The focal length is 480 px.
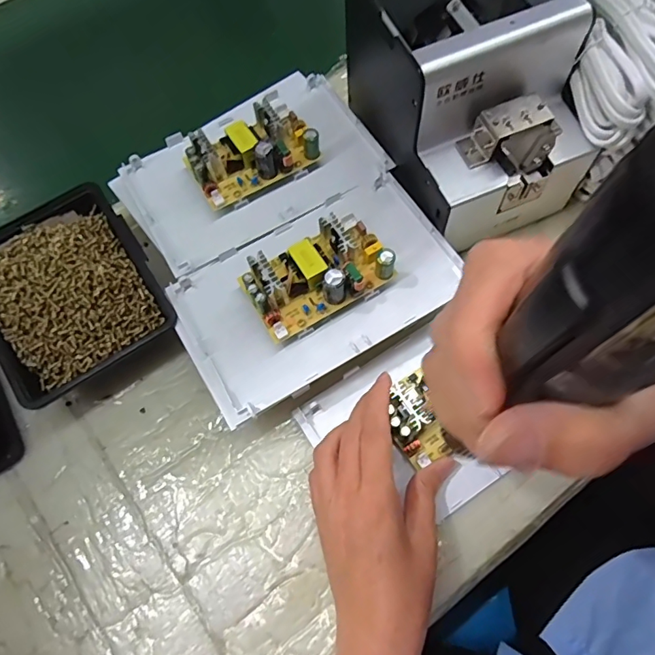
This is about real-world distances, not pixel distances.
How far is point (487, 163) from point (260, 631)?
0.352 meters

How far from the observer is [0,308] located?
1.139 ft

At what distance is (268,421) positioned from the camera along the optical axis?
362 millimetres

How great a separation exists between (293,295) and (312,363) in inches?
1.93

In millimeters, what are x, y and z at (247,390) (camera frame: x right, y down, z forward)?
(-54, 43, 328)

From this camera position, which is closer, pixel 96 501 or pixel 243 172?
pixel 96 501

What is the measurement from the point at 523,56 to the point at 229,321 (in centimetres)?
27.3

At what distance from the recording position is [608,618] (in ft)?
1.368

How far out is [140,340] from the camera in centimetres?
34.6

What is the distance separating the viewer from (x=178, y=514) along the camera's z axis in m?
0.338

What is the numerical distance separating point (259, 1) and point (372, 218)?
0.941 metres

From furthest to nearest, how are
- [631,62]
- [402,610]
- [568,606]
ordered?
[568,606], [631,62], [402,610]

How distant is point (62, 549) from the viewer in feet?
1.103

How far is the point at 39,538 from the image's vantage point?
34.0 cm

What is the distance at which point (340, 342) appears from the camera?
339mm

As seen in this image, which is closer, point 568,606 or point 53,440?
point 53,440

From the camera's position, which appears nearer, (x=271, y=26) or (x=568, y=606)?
(x=568, y=606)

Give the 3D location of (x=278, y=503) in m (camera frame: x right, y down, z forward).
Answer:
(-0.035, 0.123, 0.338)

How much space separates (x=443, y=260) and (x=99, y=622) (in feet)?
1.113

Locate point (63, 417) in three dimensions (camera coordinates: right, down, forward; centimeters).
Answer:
(-20.3, 6.9, 37.1)

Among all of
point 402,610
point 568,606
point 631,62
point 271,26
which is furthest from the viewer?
point 271,26

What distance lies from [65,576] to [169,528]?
0.075m

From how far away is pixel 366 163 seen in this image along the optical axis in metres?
0.398
